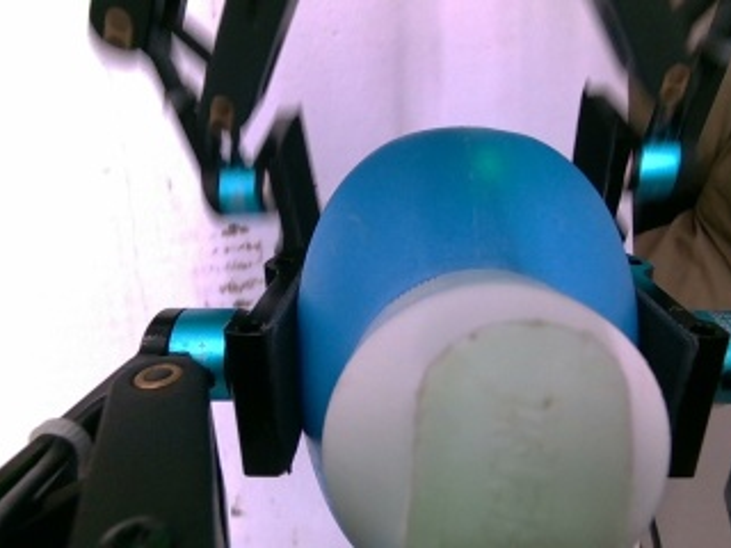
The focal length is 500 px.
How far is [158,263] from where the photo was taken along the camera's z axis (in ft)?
1.033

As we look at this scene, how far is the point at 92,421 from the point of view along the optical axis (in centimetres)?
7.7

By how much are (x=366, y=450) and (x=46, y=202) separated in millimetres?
329

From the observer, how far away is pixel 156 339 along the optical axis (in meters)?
0.087

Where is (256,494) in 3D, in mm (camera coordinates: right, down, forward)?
(-69, 141, 324)

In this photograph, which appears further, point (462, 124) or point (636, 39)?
point (462, 124)

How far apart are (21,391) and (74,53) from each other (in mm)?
211

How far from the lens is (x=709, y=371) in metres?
0.074

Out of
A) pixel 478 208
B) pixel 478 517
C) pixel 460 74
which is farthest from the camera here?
pixel 460 74

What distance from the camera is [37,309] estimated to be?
326mm

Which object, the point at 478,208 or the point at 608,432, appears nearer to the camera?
the point at 608,432

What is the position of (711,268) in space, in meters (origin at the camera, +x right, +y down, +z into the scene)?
(0.301, -0.005, 0.405)

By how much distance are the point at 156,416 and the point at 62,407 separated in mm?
318

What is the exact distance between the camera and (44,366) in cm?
32.9

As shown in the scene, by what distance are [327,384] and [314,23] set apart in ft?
0.873

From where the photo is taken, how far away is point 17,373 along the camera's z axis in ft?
1.088

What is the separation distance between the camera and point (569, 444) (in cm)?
5.5

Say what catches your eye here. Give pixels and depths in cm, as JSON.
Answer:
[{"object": "bottle", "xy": [462, 240], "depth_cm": 7.6}]
